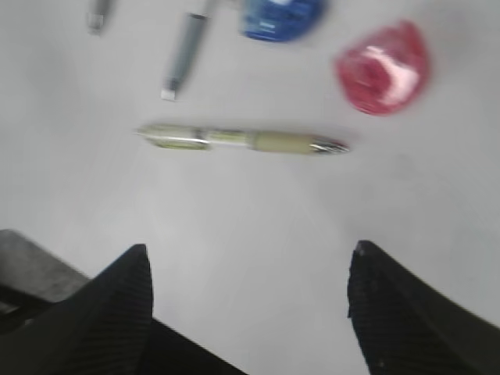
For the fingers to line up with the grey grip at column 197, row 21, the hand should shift 3cm left.
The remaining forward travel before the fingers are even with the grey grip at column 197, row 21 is 14cm.
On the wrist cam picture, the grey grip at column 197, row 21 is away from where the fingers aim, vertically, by 6cm up.
